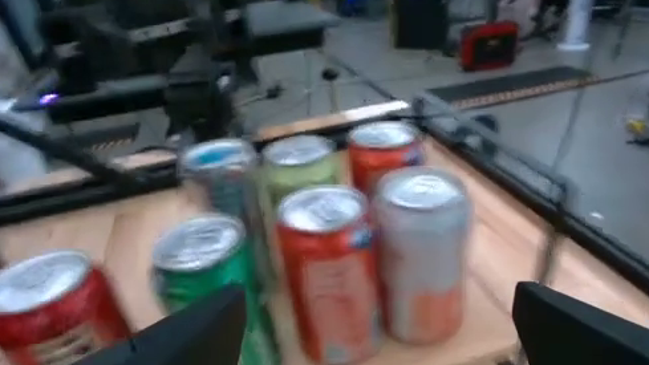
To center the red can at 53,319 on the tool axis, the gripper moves 16.5 centimetres to the left and 7.1 centimetres down.
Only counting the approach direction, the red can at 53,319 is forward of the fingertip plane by 9.9 centimetres.
